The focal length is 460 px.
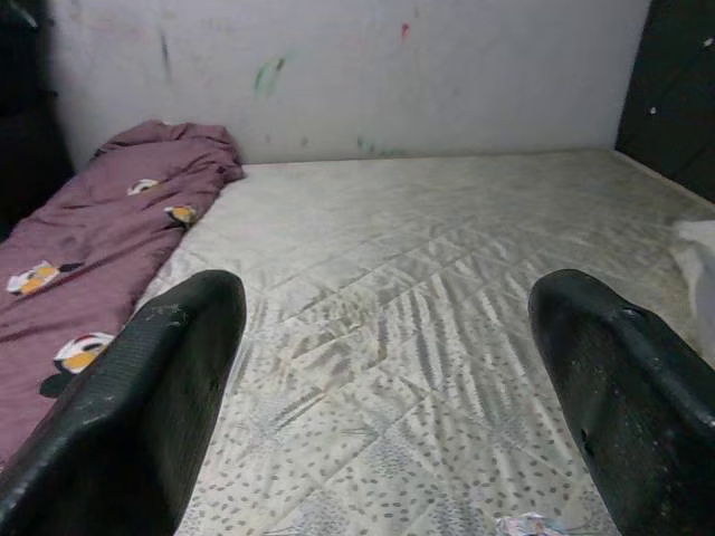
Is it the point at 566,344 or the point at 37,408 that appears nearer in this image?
the point at 566,344

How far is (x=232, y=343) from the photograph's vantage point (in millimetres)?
99

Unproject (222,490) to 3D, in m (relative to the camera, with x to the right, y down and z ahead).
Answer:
(-0.154, 0.245, 0.500)

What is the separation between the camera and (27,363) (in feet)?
2.155

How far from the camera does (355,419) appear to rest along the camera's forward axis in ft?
1.887

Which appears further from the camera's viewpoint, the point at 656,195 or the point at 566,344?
the point at 656,195

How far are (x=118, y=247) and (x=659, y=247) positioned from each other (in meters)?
1.113

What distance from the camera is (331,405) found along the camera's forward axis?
0.597 meters

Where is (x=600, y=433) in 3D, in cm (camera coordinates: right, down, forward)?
(4.1, 2.8, 7.7)

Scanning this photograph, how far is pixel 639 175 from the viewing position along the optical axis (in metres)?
1.261

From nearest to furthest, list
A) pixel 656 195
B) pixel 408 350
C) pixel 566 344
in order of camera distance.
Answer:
pixel 566 344
pixel 408 350
pixel 656 195

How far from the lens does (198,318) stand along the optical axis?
2.99 inches

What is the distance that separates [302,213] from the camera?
3.653 feet

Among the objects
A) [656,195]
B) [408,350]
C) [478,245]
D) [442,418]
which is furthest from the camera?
[656,195]

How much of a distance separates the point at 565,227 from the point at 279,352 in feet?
2.283

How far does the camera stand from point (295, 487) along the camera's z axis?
499 millimetres

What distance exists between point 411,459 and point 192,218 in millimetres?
800

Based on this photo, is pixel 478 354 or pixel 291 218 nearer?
pixel 478 354

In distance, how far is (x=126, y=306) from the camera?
79.0 centimetres

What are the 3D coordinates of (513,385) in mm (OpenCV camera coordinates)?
(205, 157, 613)

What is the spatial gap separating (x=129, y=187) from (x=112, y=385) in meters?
1.296

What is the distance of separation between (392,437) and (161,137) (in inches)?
46.65

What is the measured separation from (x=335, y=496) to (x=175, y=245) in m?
0.699
